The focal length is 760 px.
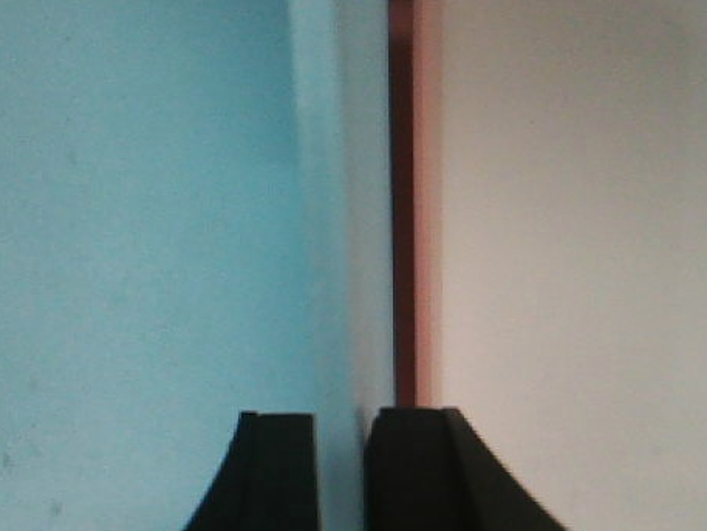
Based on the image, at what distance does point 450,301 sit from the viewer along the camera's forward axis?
0.840ft

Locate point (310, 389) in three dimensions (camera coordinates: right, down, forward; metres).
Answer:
(-0.012, 0.036, 0.221)

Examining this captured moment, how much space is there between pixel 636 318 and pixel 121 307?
0.513 ft

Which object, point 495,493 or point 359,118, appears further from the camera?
point 359,118

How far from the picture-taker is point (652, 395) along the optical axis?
24.9 cm

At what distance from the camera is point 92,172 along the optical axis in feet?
0.660

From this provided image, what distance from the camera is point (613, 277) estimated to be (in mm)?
243

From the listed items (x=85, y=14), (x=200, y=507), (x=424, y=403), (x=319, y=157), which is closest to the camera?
(x=200, y=507)

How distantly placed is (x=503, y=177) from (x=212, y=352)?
0.106 m

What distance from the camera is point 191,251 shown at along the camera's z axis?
7.98 inches

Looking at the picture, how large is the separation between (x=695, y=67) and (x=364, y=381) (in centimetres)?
15.3

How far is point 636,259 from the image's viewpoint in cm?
24.0

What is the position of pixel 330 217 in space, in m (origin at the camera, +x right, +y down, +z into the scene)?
(-0.004, -0.008, 0.122)

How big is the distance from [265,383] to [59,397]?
59 mm

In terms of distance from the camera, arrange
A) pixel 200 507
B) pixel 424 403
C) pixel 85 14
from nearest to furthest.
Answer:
pixel 200 507 < pixel 85 14 < pixel 424 403

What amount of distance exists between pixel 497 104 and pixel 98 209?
12.3cm

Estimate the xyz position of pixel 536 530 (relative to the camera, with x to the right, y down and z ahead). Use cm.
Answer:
(1.9, 2.8, 8.2)

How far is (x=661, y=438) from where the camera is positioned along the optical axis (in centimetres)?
25.2

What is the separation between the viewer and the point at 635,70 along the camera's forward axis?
22.7cm

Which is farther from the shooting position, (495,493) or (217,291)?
(217,291)

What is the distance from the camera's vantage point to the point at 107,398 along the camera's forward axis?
21.4cm

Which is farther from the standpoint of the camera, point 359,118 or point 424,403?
point 424,403

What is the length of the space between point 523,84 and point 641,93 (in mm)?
34
